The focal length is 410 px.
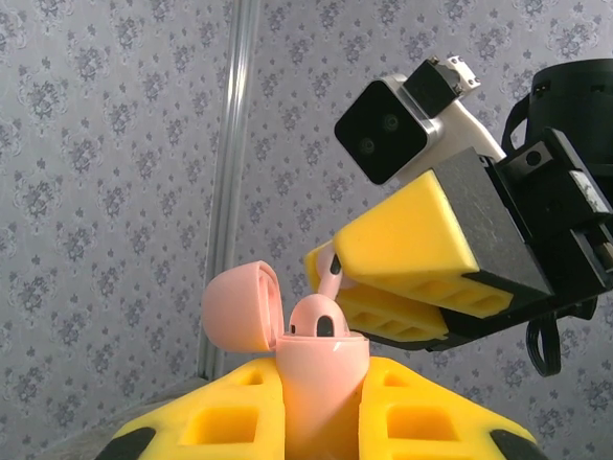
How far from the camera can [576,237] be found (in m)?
0.144

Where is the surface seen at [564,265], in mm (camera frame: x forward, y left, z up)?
(145, -93, -13)

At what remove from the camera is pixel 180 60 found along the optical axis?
74.0 centimetres

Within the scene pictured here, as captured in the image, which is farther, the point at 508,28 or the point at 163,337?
the point at 163,337

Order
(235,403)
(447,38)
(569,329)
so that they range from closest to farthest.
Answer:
(235,403) → (569,329) → (447,38)

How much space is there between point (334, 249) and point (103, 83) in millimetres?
620

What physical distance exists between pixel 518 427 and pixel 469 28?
746 millimetres

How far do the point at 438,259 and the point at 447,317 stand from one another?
53 mm

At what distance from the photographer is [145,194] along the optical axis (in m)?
0.713

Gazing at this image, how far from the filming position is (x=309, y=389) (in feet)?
0.272

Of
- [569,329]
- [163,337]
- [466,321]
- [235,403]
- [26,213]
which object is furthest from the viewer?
[163,337]

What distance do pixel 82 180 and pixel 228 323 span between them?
23.89 inches

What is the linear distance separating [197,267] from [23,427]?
386 mm

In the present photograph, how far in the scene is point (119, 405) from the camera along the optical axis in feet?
2.362

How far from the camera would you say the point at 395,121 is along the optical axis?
19.5 cm

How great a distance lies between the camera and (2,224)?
519mm

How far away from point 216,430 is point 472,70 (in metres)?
0.729

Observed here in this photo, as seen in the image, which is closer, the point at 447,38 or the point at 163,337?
the point at 447,38

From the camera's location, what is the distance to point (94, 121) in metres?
0.612

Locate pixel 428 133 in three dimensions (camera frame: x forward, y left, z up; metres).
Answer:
(0.191, -0.057, 0.045)

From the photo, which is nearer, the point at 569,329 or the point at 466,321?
the point at 466,321

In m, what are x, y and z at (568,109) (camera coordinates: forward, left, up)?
(0.207, -0.135, 0.062)

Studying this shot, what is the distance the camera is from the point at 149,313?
755 mm
